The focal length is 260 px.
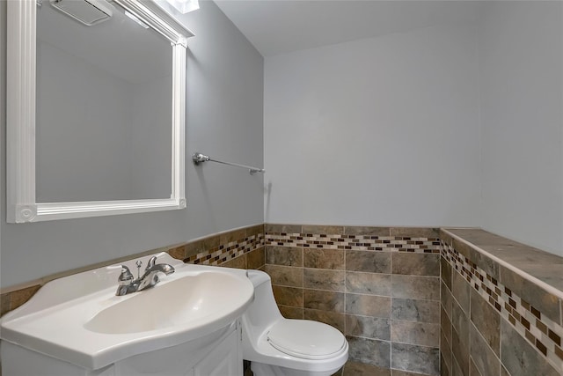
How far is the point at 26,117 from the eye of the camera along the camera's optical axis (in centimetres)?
73

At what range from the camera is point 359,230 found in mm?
1855

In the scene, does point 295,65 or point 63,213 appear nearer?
point 63,213

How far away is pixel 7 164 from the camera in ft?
2.28

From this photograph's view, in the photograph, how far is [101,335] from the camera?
1.98 ft

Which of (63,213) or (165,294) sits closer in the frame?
(63,213)

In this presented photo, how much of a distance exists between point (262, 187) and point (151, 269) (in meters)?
1.23

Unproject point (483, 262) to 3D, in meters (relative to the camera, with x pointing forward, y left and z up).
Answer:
(1.03, -0.79, -0.29)

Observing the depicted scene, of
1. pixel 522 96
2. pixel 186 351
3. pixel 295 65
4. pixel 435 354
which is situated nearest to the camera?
pixel 186 351

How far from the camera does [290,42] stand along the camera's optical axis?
76.5 inches

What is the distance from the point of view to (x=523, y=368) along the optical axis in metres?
0.75

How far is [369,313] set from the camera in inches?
71.4

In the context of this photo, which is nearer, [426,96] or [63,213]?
[63,213]

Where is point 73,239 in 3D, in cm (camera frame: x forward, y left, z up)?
(83, 66, -16)

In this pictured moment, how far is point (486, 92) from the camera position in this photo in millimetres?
1576

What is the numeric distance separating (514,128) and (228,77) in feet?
5.12

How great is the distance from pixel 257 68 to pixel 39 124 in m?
1.57

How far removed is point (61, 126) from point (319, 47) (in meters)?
1.76

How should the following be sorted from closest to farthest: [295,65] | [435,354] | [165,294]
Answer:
[165,294]
[435,354]
[295,65]

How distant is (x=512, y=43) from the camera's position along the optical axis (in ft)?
4.10

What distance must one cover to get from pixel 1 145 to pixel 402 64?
6.80 ft

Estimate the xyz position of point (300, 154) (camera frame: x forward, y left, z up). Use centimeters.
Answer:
(203, -15, 26)

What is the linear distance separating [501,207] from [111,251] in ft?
5.98
